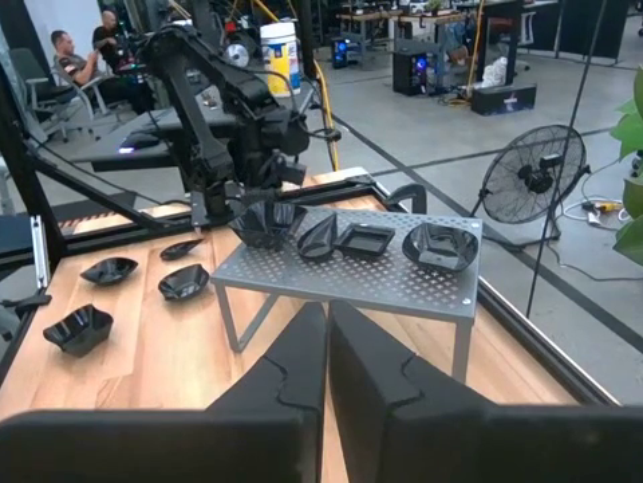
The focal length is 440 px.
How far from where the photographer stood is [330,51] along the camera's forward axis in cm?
643.2

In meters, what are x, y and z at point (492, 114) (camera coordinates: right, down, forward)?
(1.575, -1.177, 4.175)

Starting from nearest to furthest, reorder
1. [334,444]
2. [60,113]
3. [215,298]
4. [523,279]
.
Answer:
[334,444] → [215,298] → [523,279] → [60,113]

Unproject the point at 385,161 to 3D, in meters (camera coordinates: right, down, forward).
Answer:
(0.483, -0.617, 3.423)

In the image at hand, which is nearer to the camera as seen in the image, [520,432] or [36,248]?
[520,432]

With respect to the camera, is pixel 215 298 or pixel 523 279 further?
pixel 523 279

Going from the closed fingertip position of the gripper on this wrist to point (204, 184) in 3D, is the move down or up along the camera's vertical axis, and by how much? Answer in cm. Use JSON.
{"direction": "up", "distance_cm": 14.3}

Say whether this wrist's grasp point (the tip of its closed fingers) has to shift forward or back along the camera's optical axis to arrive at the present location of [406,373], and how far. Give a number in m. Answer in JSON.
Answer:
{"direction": "back", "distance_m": 0.041}

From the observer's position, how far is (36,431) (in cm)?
3.2

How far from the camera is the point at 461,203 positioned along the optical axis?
2733mm

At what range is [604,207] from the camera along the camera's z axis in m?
2.525

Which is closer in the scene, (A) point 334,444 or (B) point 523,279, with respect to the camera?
(A) point 334,444

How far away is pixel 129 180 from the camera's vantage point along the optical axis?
3.102 m

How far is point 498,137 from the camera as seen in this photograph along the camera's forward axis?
3.668 m

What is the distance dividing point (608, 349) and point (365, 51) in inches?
222.69

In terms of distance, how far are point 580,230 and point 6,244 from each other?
2.561 metres

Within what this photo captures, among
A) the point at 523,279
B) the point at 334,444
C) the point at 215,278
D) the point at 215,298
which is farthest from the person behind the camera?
the point at 523,279

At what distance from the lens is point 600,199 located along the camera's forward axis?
265.9cm

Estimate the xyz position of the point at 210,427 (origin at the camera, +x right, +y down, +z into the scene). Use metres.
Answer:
(-0.009, 0.015, 0.033)

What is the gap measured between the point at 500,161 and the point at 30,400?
2131mm

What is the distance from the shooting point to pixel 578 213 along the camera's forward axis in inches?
100.08

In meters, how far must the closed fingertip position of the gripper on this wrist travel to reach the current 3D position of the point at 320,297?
0.405

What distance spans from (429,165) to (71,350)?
2.984m

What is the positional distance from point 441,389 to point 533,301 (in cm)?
209.9

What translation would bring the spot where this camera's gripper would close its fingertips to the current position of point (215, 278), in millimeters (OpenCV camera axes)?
(-140, 29, 445)

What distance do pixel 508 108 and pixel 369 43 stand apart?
2982 millimetres

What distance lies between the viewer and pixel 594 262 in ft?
7.078
